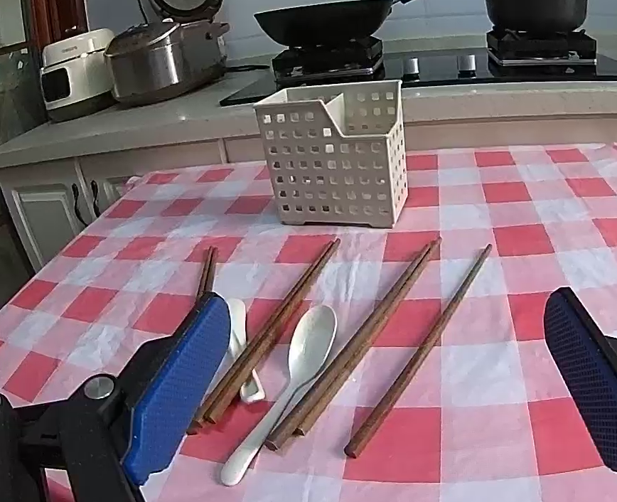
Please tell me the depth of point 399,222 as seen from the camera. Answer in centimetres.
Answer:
Around 48.1 centimetres.
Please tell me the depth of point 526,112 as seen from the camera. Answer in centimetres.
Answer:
Around 56.9 centimetres.
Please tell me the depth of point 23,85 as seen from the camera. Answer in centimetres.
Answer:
Around 132.9 centimetres.
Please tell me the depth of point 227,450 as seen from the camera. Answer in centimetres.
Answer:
Around 26.9 centimetres.
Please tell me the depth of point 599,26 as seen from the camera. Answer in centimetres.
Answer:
Around 90.7 centimetres.
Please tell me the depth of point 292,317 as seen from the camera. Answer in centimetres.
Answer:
Around 37.5 centimetres.
